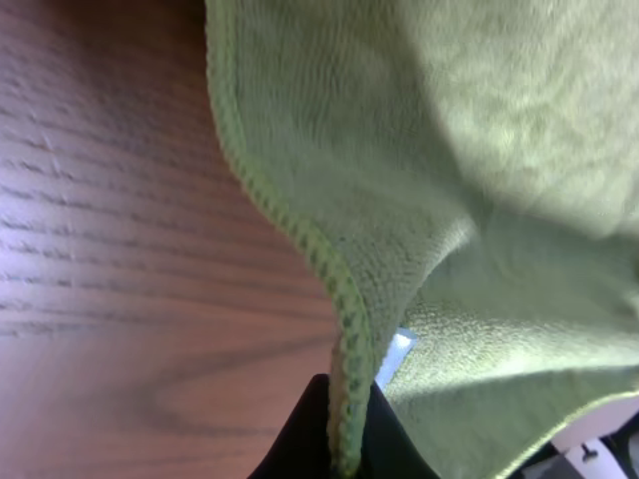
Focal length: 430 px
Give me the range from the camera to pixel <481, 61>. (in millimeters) The depth is 132 mm.
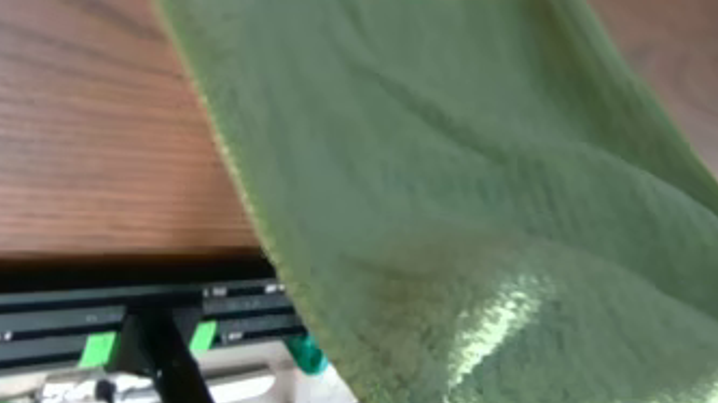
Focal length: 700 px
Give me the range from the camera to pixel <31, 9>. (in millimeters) The depth is 288 mm.
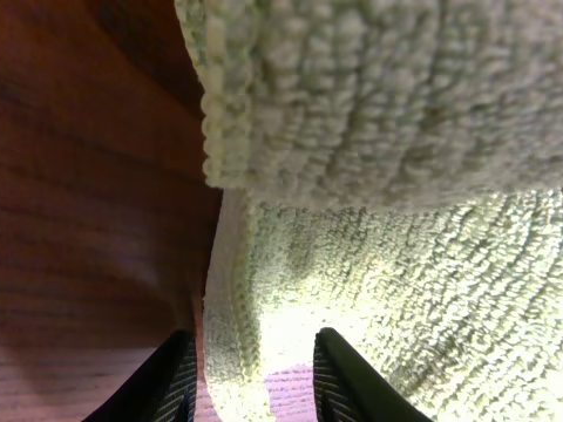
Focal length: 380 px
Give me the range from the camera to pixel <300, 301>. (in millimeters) The depth is 112 mm.
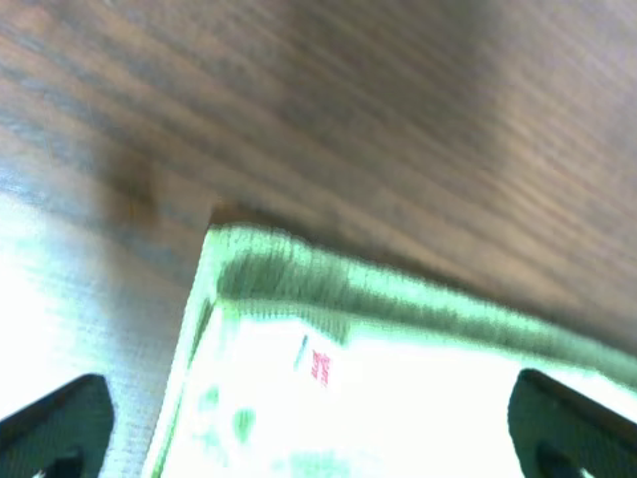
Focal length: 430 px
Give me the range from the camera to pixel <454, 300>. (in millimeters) The depth is 194 mm.
